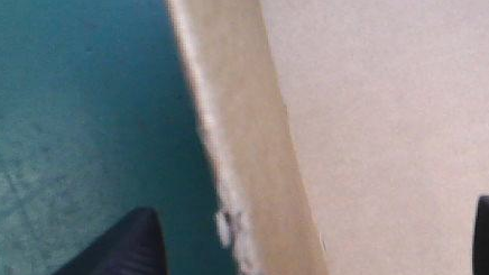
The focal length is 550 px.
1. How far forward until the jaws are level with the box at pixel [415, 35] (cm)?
8.3cm.
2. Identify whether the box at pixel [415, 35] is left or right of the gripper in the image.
Right.
